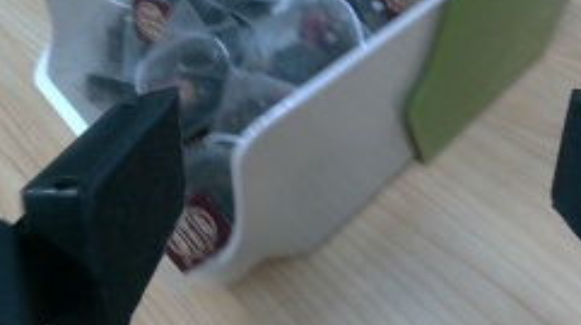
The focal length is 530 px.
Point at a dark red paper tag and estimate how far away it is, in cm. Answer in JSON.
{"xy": [203, 232], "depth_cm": 16.1}
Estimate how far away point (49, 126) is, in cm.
27.6
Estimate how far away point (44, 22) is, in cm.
33.1
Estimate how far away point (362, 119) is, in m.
0.183
